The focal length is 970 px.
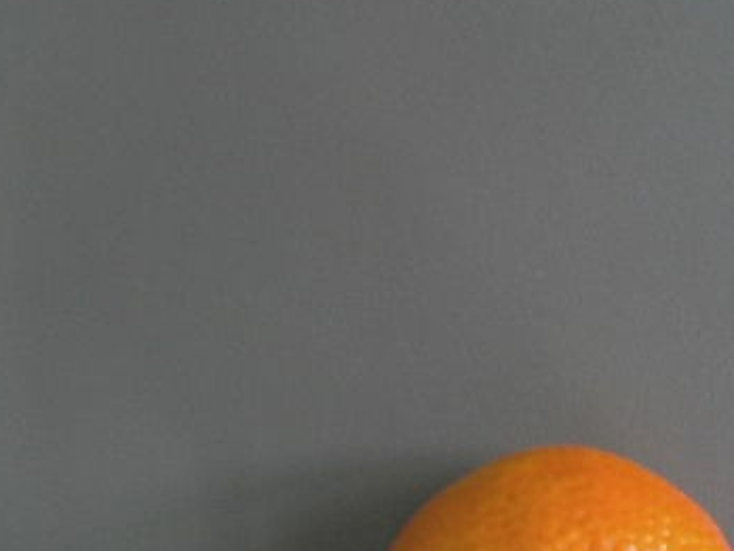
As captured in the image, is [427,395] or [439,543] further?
[427,395]

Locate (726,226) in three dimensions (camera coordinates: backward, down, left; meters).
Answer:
(-0.203, -0.010, -0.077)

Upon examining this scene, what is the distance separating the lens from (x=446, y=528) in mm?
166

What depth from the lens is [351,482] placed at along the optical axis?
21.3cm

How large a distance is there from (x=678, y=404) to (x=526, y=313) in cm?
3.7

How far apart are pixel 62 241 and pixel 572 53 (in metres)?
0.120

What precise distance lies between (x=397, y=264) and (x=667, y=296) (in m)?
0.058

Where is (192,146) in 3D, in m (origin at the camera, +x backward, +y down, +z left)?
(-0.219, -0.029, 0.038)

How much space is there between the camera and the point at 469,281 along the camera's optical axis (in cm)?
21.0

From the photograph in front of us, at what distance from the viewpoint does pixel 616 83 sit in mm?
206

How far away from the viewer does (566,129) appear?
0.208 meters

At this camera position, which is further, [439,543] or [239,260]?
[239,260]

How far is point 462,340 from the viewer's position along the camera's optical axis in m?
0.210

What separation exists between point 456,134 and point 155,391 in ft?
0.285

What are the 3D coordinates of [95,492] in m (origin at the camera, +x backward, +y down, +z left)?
(-0.221, 0.047, 0.059)

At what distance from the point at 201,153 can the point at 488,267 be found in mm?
68

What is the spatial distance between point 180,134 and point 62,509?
0.086 meters

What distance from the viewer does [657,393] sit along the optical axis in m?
0.204

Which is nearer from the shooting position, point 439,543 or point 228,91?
point 439,543

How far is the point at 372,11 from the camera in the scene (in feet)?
0.701

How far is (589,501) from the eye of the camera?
0.159 metres
